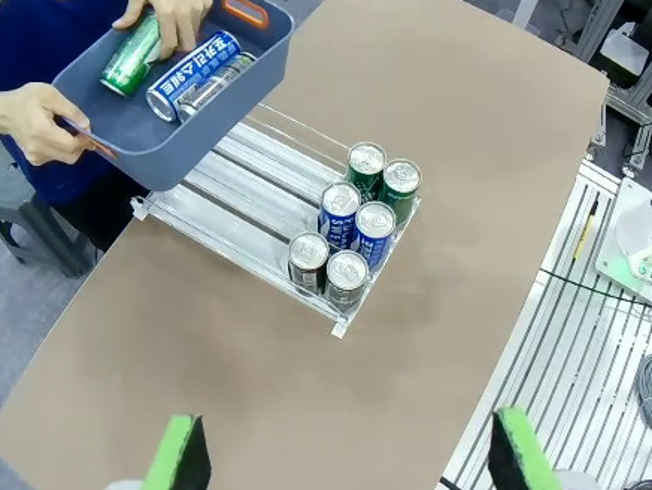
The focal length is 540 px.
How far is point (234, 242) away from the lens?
0.802m

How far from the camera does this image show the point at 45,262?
172.6 cm

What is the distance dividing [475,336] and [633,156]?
158.2 cm

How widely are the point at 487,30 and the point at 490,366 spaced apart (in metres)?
0.682

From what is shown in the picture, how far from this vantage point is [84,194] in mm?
948

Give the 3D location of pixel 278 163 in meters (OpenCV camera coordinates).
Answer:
(-0.077, -0.131, 0.860)

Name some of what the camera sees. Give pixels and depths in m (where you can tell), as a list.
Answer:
- dispenser (236, 183): 0.842 m
- bin (155, 150)
- green can (127, 57): 0.614 m

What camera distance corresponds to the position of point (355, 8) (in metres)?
1.019

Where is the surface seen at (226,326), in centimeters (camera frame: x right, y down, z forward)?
(-14.4, 11.6, 75.6)

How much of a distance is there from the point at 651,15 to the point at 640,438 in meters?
1.824

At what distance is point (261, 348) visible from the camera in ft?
2.449

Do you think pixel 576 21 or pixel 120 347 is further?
pixel 576 21

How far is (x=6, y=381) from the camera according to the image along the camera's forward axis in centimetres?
155.0

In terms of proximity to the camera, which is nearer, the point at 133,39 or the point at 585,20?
the point at 133,39

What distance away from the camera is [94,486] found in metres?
0.656

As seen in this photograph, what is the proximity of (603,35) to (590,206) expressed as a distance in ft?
3.590

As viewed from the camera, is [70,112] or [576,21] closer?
[70,112]

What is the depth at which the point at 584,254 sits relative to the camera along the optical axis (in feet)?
3.172
